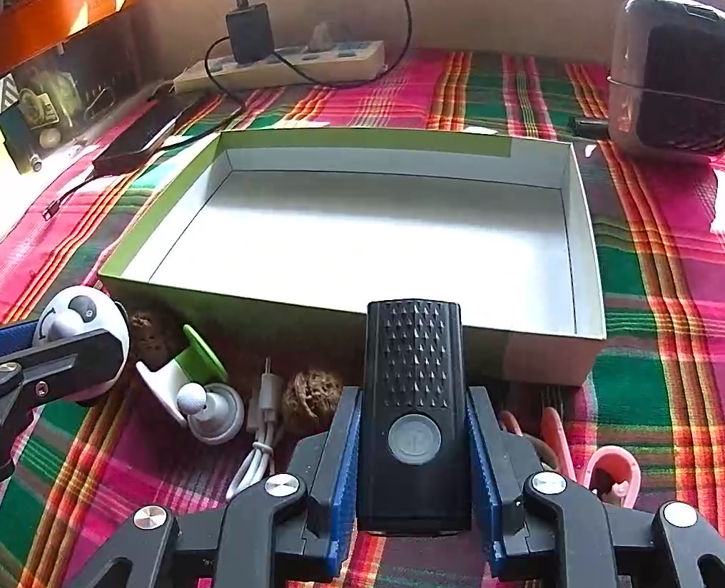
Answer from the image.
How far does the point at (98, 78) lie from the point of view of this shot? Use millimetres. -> 485 mm
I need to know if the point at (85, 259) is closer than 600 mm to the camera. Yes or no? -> yes
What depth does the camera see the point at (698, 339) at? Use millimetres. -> 170 mm
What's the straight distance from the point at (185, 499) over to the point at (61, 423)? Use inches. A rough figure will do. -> 4 in
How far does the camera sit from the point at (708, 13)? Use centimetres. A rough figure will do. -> 19 cm
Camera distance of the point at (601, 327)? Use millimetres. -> 147 mm
